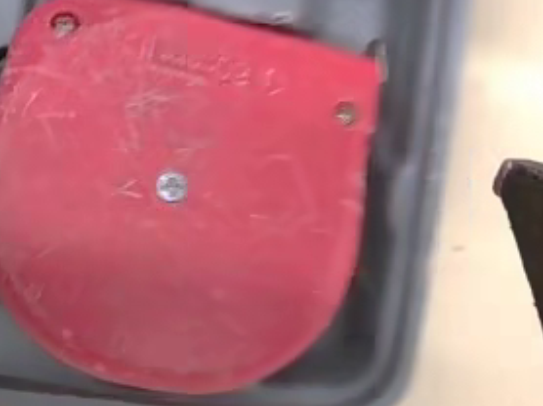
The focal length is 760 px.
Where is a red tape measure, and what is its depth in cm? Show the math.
Location: (178, 217)
Opposite edges: (137, 388), (200, 10)
Size in pixels = sqrt((200 - 137)^2 + (388 - 10)^2) = 383 px
Actual size: about 5.5 cm
Depth = focal length * actual size / size in pixels = 760 * 5.5 / 383 = 10.9 cm
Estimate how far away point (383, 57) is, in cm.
13.0
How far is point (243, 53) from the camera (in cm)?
11.4
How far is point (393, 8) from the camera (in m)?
0.13
